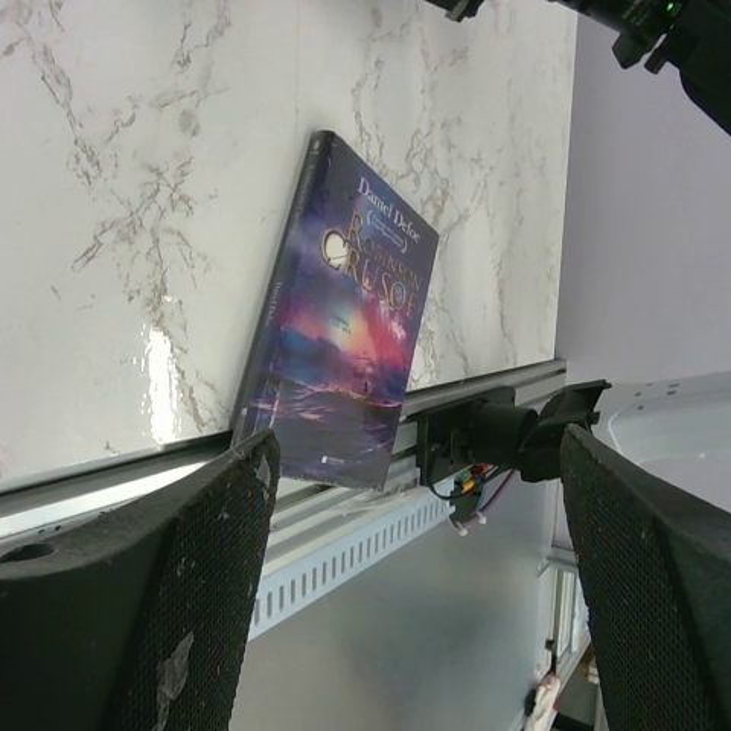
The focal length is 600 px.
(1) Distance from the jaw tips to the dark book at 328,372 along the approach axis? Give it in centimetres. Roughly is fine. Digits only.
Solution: 16
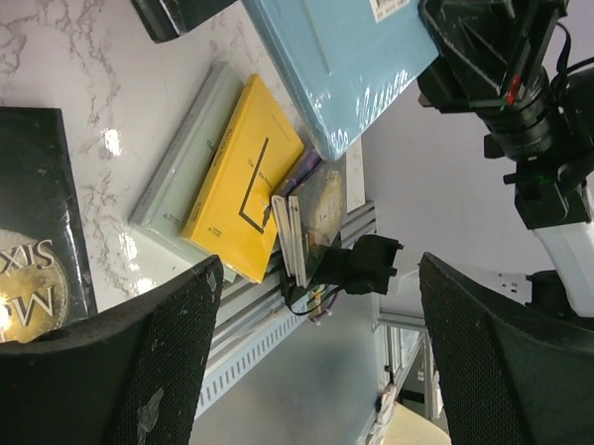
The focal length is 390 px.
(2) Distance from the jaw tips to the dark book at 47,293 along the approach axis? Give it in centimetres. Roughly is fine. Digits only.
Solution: 5
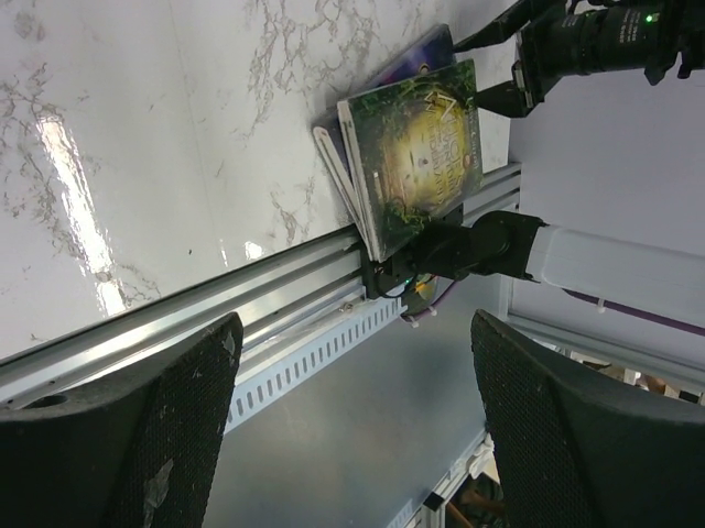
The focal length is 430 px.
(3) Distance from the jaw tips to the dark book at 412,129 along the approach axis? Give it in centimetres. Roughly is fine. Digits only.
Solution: 30
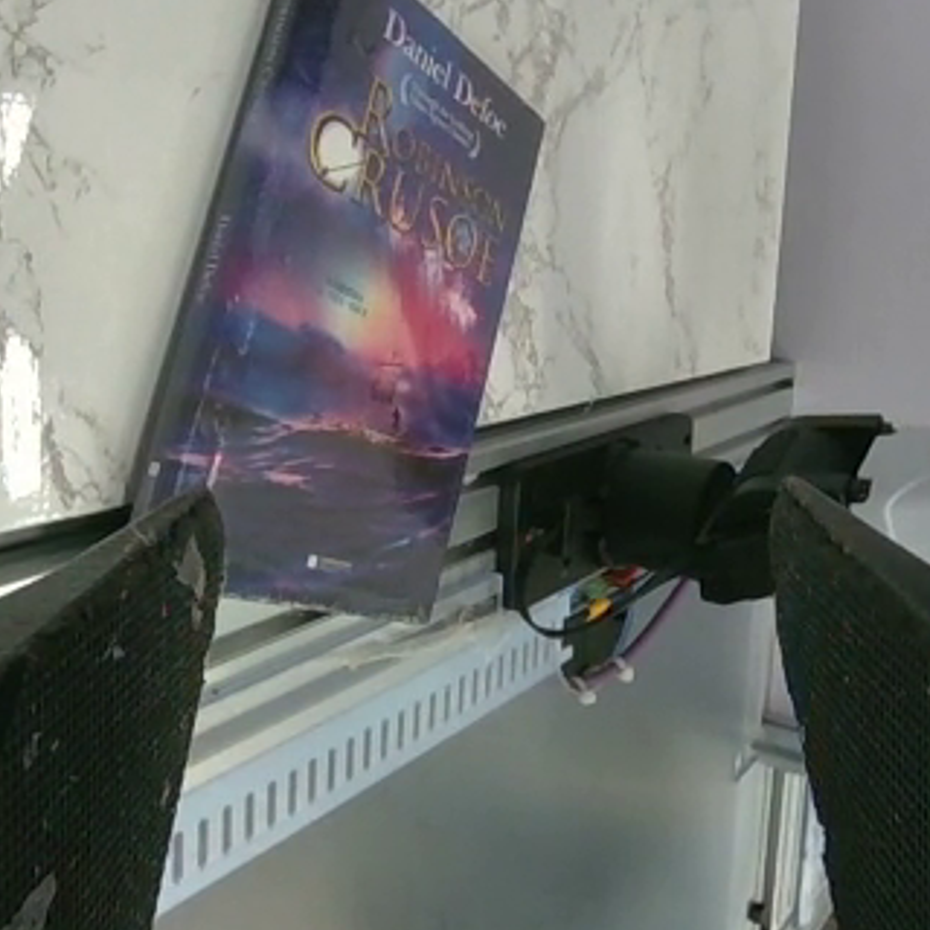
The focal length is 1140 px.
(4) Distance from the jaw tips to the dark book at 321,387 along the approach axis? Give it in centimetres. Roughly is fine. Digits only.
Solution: 16
